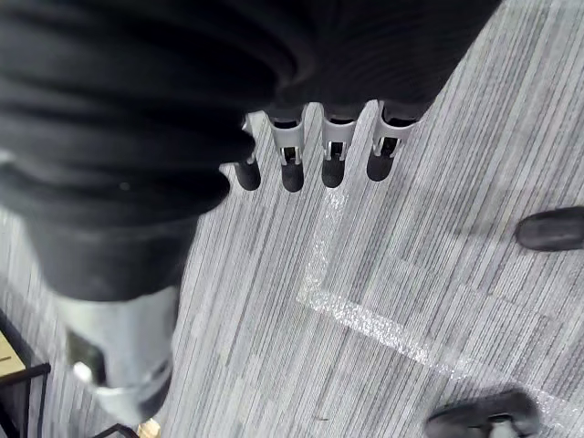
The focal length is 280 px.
What is the depth value of pixel x=265, y=357?
approx. 69cm

Next, the distance between pixel x=580, y=248 and pixel x=391, y=92.
approx. 51cm

How far does pixel x=463, y=393 sit from pixel x=546, y=403?
approx. 12cm

